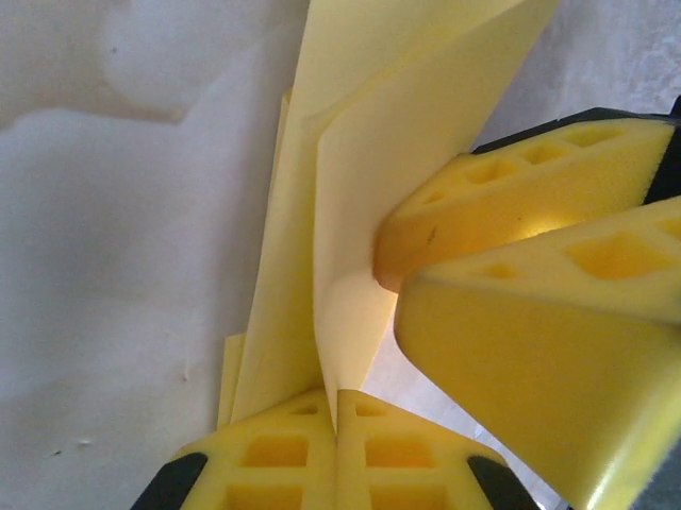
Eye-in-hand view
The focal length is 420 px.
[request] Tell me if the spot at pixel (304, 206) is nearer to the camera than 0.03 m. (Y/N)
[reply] N
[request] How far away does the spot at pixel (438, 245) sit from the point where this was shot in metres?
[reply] 0.086 m
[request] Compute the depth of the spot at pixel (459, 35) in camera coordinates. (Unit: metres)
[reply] 0.094 m
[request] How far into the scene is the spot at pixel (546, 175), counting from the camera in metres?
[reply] 0.083 m
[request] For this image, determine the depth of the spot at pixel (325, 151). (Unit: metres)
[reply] 0.076 m
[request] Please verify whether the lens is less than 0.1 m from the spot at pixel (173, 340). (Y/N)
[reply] Y
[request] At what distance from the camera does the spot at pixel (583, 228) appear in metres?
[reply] 0.063 m
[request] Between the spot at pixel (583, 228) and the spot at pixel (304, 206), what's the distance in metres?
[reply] 0.045 m
